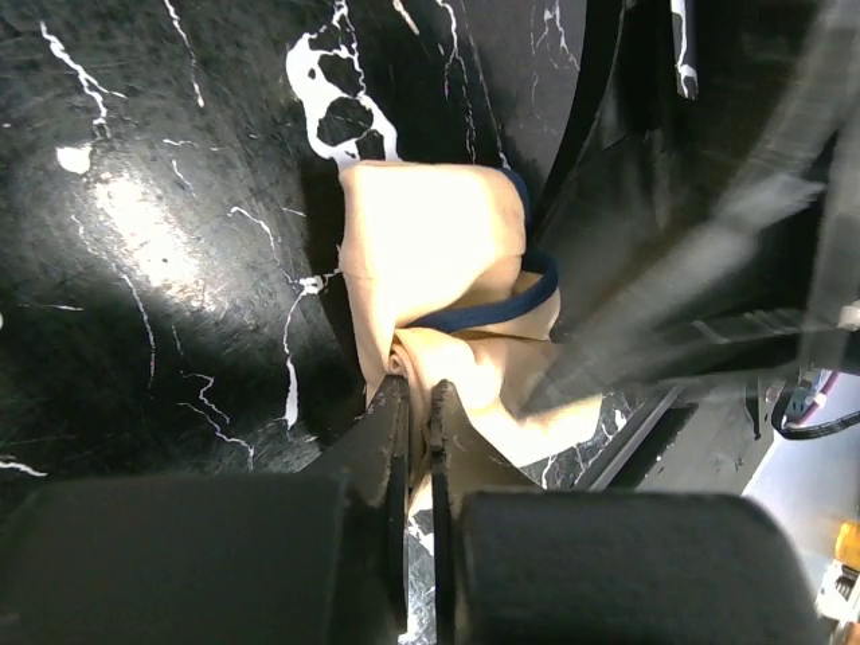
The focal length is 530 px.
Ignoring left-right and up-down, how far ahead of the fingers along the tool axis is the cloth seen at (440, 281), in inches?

Roughly 0.7 inches ahead of the tips.

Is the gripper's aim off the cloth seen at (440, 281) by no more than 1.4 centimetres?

No

